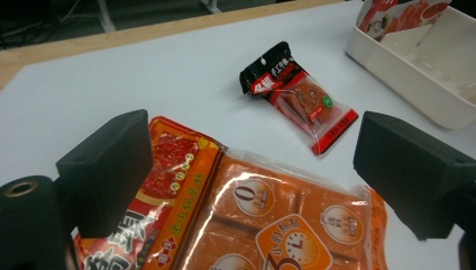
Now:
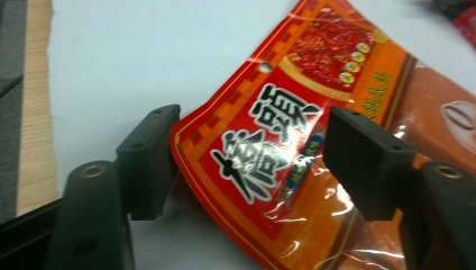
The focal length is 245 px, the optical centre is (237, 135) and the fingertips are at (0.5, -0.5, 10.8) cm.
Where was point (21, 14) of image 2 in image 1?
out of view
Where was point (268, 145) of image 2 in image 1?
[116, 257]
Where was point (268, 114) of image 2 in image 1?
[118, 232]
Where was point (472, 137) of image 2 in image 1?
[253, 204]
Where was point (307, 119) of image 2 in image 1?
[144, 229]
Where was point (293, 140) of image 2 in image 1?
[134, 247]
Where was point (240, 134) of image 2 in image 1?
[97, 255]
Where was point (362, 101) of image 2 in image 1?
[182, 202]
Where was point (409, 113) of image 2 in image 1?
[211, 201]
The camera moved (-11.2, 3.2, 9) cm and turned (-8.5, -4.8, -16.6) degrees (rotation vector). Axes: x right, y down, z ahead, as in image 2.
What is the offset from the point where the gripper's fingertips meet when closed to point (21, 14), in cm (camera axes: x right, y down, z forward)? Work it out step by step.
In image 1: out of view, so can't triangulate
Depth by eye: about 13.4 cm
Right of the camera = (x - centre x) * depth / focal length = (21 - 237) * 13.4 / 245 = -11.8 cm
Down from the camera = (y - centre y) * depth / focal length = (14 - 135) * 13.4 / 245 = -6.6 cm
From the fingertips = (right, down, depth) - fingertips = (-11.8, -6.6, 13.4) - (0.5, -0.5, 10.8) = (-12.3, -6.1, 2.6) cm
Would closing now pinch that exact spot? no
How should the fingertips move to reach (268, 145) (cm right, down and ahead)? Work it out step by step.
In image 1: (116, 257)
Lens distortion: small
With the camera's turn undone = (116, 257) rotated by (8.5, 4.8, 16.6) degrees = (124, 179)
Shift in x = 124 - 268 = -144 px
Pixels from centre = 124 - 237 = -113 px
Depth = (focal length * move right - pixels from centre * move ahead) / shift = (245 * (-11.2) - (-113) * 9) / (-144) = (-2744 - (-1017)) / (-144) = -1727 / (-144) = 12.0 cm
Right of the camera = (x - centre x) * depth / focal length = (268 - 237) * 12.0 / 245 = 1.5 cm
Down from the camera = (y - centre y) * depth / focal length = (145 - 135) * 12.0 / 245 = 0.5 cm
From the fingertips = (right, down, depth) - fingertips = (1.5, 0.5, 12.0) - (0.5, -0.5, 10.8) = (1.0, 1.0, 1.2) cm
Would closing now pinch that exact spot? maybe
